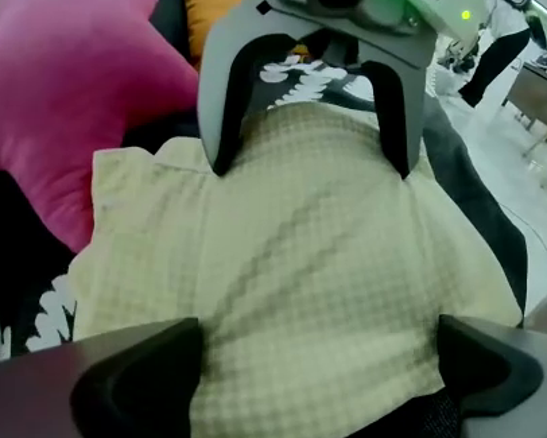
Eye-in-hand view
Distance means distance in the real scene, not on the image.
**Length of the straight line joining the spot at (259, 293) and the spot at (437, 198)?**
13.2 cm

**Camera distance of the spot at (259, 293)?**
9.7 cm

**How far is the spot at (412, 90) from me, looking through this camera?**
10.0 cm

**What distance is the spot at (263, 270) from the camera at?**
10.1 cm

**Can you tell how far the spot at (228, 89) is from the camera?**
10.6 cm

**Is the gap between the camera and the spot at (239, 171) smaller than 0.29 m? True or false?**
True

